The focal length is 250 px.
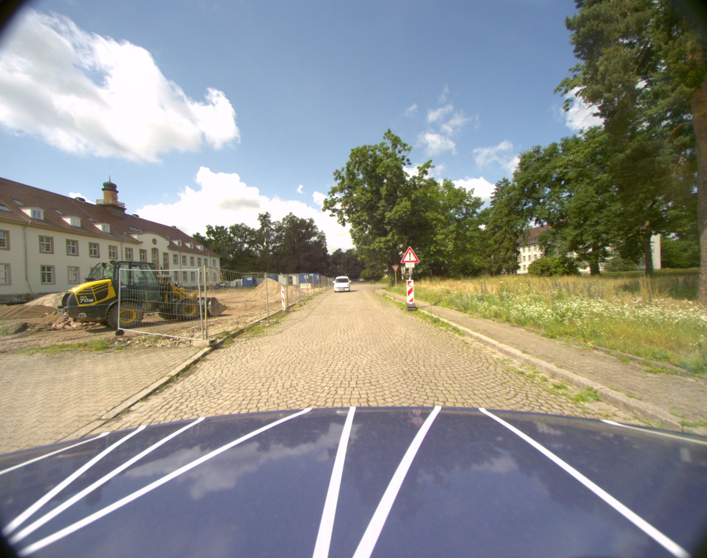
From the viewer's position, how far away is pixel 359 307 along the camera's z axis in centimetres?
1398

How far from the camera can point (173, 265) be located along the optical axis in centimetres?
5461

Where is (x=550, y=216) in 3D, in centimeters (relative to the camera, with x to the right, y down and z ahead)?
(3361, -1056, 4296)

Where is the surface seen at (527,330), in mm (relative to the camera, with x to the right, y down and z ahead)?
(4478, 1322, 6450)

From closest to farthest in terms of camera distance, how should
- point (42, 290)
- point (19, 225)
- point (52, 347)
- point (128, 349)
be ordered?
point (128, 349) < point (52, 347) < point (19, 225) < point (42, 290)

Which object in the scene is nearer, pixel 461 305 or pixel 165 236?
pixel 461 305

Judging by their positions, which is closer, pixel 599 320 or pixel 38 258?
pixel 599 320

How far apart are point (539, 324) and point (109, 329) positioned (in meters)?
13.3

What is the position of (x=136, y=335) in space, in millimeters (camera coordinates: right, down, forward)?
(-7329, 1920, 8499)

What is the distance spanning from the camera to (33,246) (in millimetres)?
30567

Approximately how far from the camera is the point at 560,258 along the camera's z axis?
37.0 m

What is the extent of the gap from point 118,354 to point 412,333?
7761 mm

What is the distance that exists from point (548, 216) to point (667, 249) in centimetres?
4679

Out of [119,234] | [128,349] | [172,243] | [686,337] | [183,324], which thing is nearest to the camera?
[686,337]

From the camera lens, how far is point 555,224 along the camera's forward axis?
1775 inches

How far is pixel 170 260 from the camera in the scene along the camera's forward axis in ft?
177

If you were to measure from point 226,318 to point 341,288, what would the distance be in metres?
16.1

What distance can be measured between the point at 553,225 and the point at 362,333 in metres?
51.8

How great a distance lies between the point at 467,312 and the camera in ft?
31.6

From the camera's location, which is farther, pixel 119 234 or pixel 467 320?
pixel 119 234

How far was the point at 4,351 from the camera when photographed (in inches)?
270

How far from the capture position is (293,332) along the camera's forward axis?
8.43 m

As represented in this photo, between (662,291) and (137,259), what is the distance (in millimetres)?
64290
